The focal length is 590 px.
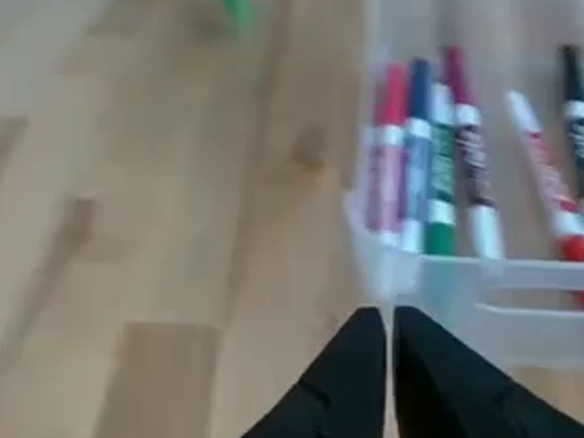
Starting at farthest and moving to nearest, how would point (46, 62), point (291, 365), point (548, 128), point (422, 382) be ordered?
1. point (46, 62)
2. point (548, 128)
3. point (291, 365)
4. point (422, 382)

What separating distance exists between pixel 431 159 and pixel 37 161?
194mm

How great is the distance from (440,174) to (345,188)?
4.5 centimetres

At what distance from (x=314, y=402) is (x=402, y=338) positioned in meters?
0.025

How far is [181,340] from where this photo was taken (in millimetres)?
235

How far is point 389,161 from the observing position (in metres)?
0.265

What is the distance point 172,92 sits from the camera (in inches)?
12.98

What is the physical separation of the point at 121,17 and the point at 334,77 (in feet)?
0.488

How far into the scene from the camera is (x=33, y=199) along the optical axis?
0.289 m

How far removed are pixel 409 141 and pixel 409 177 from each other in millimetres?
22

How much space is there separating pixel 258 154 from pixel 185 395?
0.124 metres

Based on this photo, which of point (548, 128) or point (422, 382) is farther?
point (548, 128)

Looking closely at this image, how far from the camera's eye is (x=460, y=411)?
65 mm

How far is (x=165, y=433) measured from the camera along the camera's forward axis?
0.697ft

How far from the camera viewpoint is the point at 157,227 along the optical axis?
0.272m

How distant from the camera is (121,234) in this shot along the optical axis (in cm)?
27.1

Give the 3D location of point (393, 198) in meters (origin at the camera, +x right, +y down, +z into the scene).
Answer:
(0.044, -0.009, 0.253)

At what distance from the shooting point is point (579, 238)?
0.235m

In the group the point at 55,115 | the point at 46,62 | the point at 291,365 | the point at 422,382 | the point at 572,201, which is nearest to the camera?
the point at 422,382

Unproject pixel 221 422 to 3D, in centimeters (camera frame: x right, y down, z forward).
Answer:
(-2.5, 7.3, 21.3)

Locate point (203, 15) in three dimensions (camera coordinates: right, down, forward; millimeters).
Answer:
(-54, -127, 374)

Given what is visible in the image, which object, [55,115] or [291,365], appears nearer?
[291,365]

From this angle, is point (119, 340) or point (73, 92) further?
point (73, 92)
